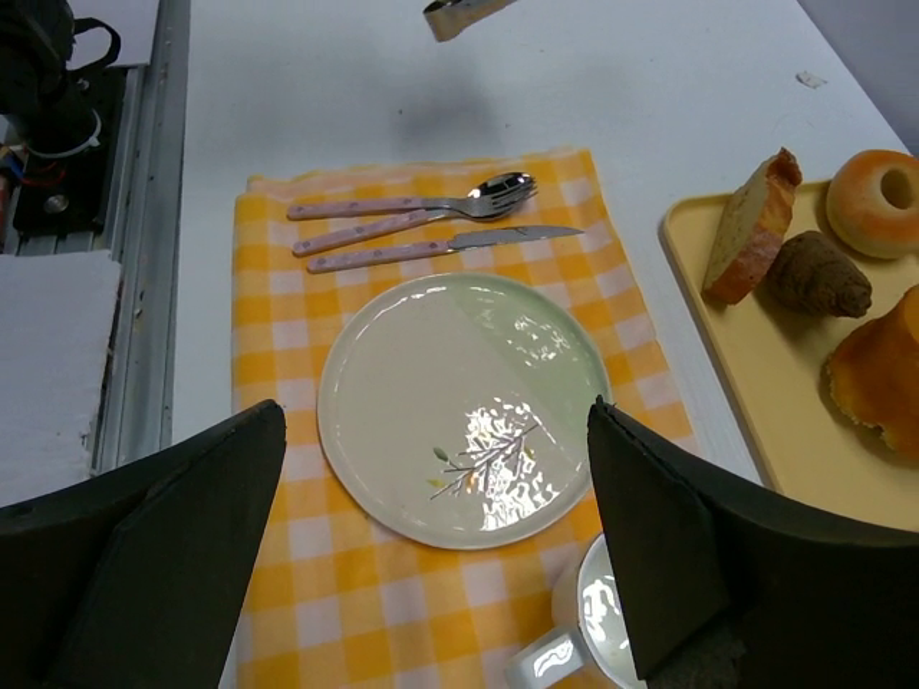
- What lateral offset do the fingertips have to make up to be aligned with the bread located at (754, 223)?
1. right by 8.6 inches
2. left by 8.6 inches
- 1
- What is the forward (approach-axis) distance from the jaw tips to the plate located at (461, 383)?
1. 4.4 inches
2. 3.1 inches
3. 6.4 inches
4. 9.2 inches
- 3
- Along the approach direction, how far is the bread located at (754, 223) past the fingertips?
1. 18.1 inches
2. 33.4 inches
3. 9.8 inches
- 3
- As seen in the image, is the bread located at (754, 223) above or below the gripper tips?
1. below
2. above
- 2
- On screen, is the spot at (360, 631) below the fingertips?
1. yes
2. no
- 1
